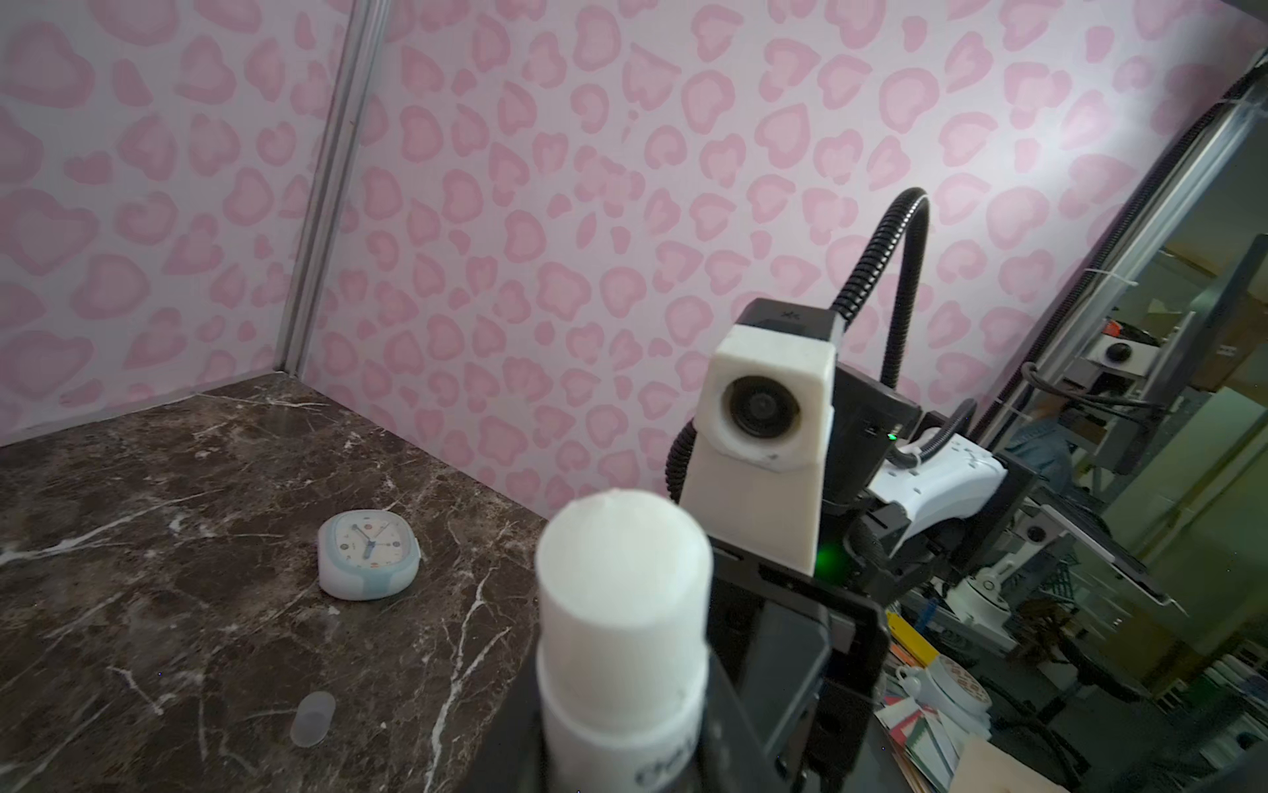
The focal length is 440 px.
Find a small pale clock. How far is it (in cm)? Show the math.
Location: (367, 546)
Opposite edges: (369, 510), (369, 599)
Apparent size = 599 − 510 = 89 px
Actual size ≈ 9.7 cm
Distance = focal length × actual size / apparent size = 440 × 9.7 / 89 = 48.0 cm
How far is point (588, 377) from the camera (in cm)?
72.0
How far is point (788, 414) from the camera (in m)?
0.129
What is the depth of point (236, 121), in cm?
52.6
